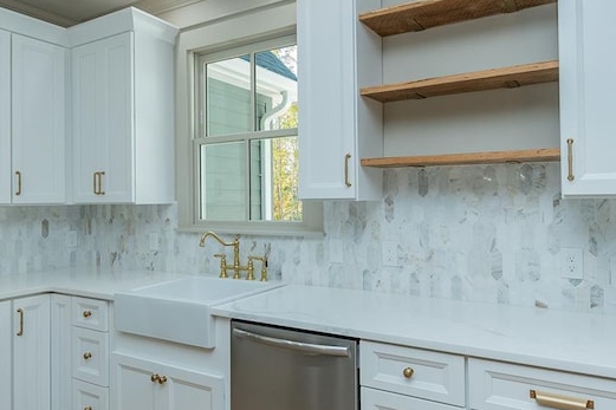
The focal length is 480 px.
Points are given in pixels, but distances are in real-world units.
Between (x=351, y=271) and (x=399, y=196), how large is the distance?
456 millimetres

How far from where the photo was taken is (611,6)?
5.03 ft

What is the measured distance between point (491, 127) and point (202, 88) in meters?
1.86

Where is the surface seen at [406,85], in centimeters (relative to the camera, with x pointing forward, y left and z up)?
(199, -41, 50)

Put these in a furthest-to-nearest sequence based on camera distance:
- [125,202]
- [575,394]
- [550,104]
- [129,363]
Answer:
[125,202]
[129,363]
[550,104]
[575,394]

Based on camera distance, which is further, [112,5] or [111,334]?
[112,5]

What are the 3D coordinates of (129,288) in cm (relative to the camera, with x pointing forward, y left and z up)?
(257, 93, -44)

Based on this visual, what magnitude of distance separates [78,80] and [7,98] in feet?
1.39

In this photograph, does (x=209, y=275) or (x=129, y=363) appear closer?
(x=129, y=363)

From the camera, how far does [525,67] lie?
170cm

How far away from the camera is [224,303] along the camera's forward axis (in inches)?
84.6

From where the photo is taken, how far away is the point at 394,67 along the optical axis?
2.31 m

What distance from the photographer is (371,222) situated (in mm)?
2399

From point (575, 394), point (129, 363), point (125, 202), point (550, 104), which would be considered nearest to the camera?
point (575, 394)

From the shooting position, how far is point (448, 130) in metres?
2.17

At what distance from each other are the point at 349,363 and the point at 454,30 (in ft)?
4.94

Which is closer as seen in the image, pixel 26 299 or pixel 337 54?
pixel 337 54

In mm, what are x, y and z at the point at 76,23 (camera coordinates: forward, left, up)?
(3604, 1717, 1352)

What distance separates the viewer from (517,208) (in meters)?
2.03

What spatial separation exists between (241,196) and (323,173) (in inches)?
36.2

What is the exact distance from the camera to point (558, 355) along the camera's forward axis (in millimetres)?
1399

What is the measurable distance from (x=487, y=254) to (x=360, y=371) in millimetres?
800

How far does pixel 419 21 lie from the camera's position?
2102 mm
